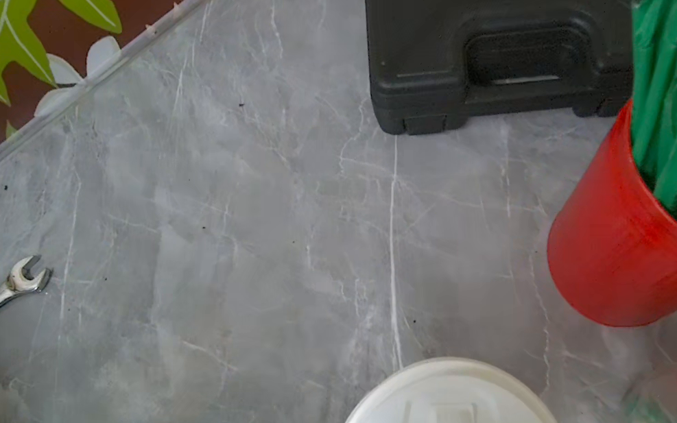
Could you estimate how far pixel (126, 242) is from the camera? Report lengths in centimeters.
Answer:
About 40.8 cm from the camera.
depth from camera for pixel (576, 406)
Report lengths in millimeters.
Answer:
Pixel (576, 406) sits about 293 mm away.
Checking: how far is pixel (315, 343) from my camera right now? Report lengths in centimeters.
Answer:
Depth: 34.6 cm.
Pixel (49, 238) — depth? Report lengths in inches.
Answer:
Looks like 16.7 in.
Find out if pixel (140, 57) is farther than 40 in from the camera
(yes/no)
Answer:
no
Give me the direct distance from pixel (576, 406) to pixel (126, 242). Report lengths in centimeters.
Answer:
approx 37.0 cm
